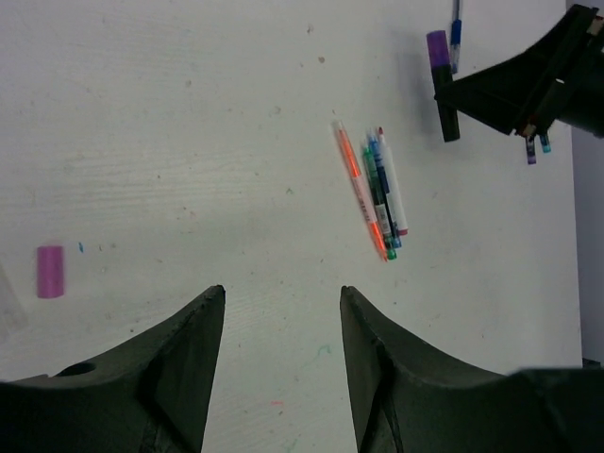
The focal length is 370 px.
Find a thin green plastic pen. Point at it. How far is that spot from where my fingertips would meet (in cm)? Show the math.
Where the fingertips would meet: pixel (287, 290), depth ≈ 14.8 cm
Thin green plastic pen: pixel (368, 158), depth ≈ 35.5 cm
Ahead = object depth − fingertip depth = 35.5 − 14.8 = 20.7 cm
Right of the fingertips ≈ 6.7 cm
Down from the fingertips ≈ -9.3 cm
Distance = √(ahead² + right² + down²) = √(20.7² + 6.7² + (-9.3)²) = 23.7 cm
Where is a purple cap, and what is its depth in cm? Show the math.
Location: (51, 278)
Edge pixels: (50, 246), (50, 297)
Size in pixels = 297 − 246 = 51 px
Actual size ≈ 3.0 cm
Depth = focal length × actual size / size in pixels = 370 × 3.0 / 51 = 21.8 cm
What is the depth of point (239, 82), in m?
0.28
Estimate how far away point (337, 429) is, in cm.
34.4
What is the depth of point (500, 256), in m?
0.50
